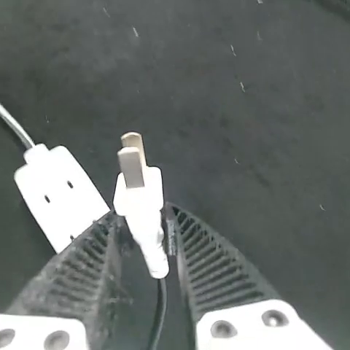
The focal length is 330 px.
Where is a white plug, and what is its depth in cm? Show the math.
Location: (138, 191)
Edge pixels: (115, 207), (163, 204)
Apparent size = √((163 − 115)² + (207 − 204)²) = 48 px
True size ≈ 1.8 cm
Depth = focal length × true size ÷ apparent size = 330 × 1.8 ÷ 48 = 12.4 cm
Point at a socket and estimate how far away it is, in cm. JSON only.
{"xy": [62, 193], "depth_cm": 16.0}
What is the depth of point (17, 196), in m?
0.168
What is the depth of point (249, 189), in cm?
19.4
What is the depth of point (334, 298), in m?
0.193
